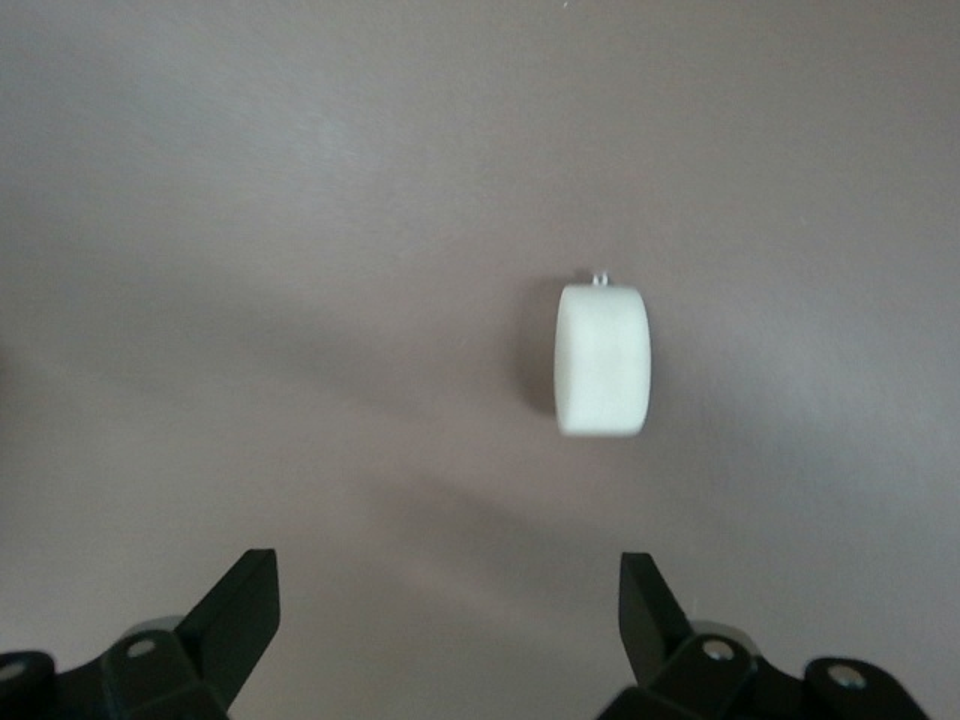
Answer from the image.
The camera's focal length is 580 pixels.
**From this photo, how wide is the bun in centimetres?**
Approximately 4 cm.

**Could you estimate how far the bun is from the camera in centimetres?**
Its depth is about 23 cm.

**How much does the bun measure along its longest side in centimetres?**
7 cm end to end.

